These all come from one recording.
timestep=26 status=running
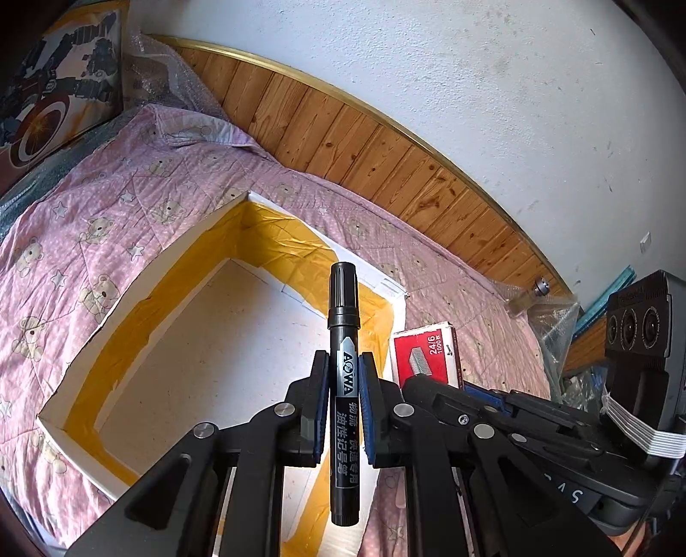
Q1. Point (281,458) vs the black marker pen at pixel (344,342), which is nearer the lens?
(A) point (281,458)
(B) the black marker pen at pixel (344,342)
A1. A

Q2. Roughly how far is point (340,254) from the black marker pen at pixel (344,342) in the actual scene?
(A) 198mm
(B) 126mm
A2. A

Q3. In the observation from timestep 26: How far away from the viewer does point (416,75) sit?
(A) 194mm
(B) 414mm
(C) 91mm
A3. B

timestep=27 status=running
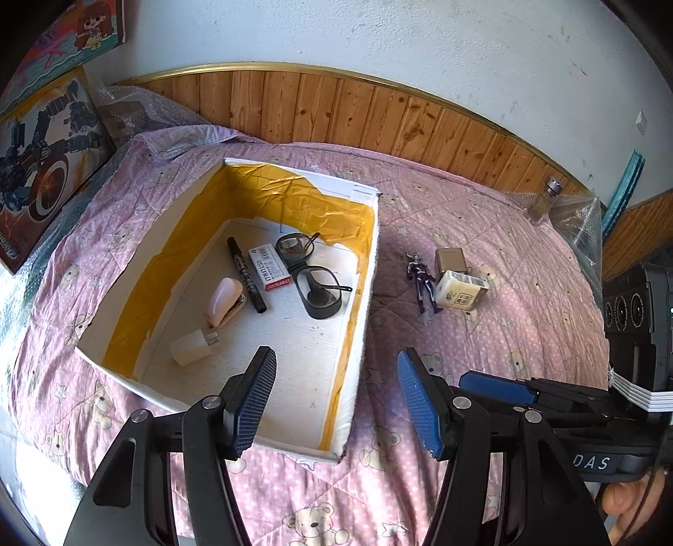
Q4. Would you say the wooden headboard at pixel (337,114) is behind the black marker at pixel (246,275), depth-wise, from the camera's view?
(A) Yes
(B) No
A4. A

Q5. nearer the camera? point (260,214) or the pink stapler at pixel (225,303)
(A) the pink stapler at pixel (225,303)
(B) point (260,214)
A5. A

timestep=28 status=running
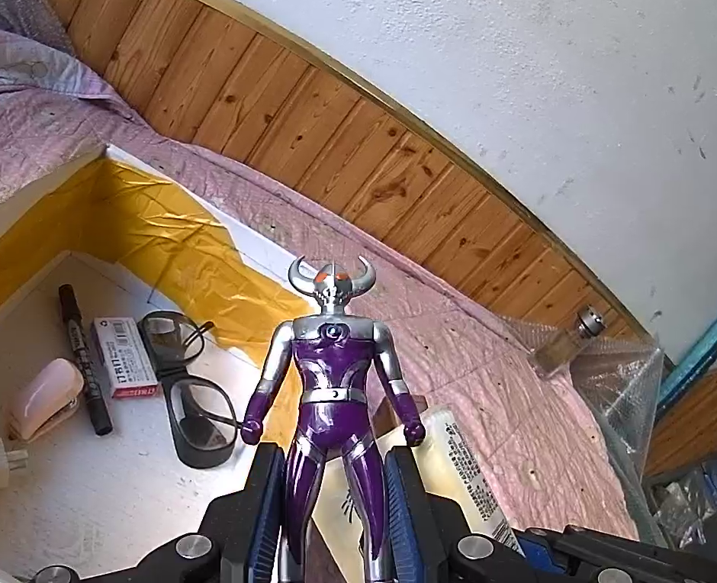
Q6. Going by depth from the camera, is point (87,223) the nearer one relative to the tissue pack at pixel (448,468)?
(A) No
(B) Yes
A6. A

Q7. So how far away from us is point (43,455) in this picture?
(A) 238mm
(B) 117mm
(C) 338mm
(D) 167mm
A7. A

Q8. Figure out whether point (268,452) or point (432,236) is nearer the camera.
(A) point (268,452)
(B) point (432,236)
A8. A

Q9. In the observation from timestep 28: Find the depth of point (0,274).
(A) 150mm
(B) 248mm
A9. B

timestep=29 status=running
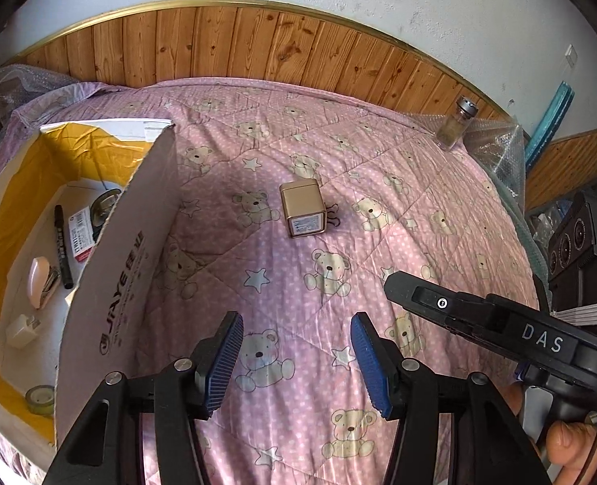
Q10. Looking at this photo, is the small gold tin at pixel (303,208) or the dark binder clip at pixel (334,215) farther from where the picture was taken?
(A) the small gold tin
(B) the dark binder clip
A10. B

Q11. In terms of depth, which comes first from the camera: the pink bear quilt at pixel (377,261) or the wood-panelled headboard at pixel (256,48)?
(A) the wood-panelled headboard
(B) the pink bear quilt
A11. B

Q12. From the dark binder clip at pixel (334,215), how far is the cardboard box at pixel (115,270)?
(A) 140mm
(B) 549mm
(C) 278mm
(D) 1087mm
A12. C

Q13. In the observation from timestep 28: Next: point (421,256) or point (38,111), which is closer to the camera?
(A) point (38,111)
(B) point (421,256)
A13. A

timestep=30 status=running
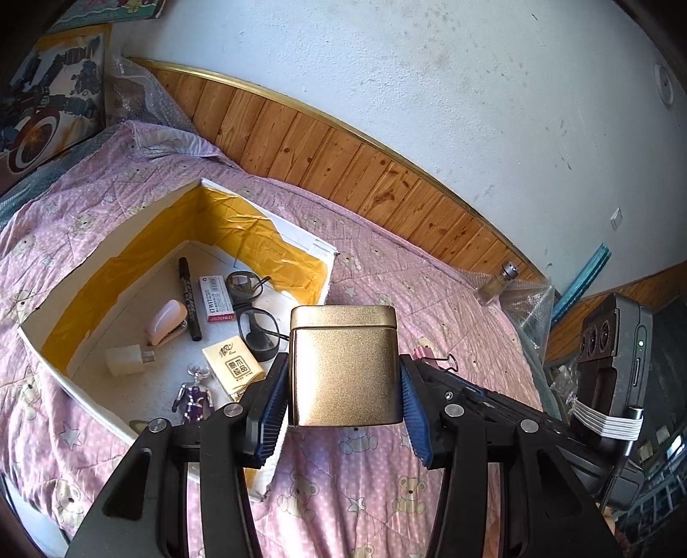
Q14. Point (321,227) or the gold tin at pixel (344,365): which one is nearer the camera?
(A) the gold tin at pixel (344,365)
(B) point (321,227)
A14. A

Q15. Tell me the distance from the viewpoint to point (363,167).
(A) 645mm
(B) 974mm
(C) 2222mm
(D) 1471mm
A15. A

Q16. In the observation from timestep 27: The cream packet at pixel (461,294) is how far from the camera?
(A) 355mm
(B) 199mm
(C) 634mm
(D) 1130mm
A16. A

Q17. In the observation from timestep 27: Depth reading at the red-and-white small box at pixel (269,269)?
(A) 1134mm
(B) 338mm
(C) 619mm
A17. B

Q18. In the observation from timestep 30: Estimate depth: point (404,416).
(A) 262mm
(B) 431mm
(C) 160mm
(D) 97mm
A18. D

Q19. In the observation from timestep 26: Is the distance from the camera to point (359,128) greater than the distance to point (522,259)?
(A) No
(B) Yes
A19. A

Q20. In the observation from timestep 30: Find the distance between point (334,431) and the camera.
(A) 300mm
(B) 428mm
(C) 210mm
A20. A

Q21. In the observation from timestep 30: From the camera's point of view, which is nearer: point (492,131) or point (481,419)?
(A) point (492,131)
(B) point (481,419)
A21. B

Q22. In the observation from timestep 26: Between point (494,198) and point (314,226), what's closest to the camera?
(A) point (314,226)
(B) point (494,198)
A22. A

